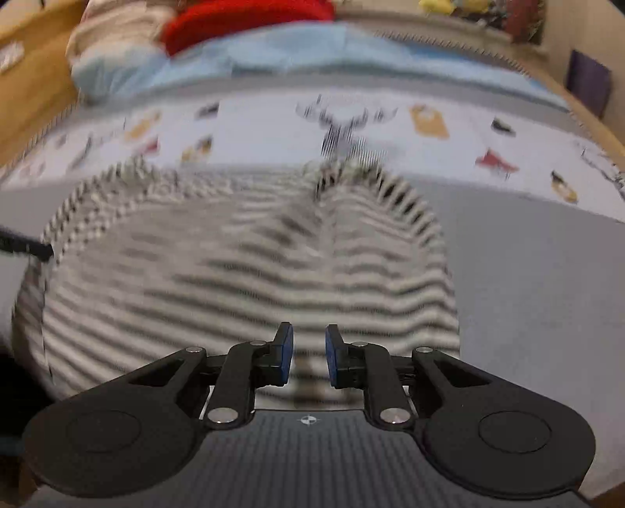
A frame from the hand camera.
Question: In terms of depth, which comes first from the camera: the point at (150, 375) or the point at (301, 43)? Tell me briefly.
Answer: The point at (150, 375) is the nearer one.

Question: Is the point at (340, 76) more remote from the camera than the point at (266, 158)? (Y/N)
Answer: Y

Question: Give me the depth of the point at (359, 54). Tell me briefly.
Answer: Its depth is about 61.4cm.

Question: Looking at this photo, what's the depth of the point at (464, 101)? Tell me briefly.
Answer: 51.2cm from the camera.

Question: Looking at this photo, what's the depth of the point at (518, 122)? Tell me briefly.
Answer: Around 46.4cm.

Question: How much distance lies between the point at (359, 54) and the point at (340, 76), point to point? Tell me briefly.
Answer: It comes to 10.6cm.

